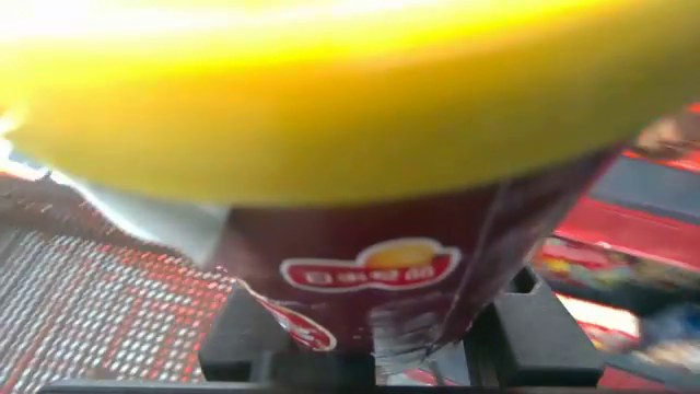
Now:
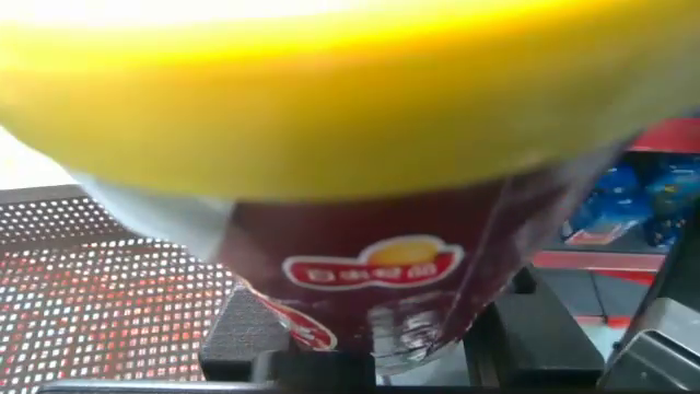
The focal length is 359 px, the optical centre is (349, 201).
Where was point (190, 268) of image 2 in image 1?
hidden
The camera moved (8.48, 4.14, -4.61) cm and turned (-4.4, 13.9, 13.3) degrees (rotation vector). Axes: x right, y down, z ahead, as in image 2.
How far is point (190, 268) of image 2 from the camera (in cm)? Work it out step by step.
Match in image 1: hidden, so can't triangulate
Depth ≈ 41.5 cm
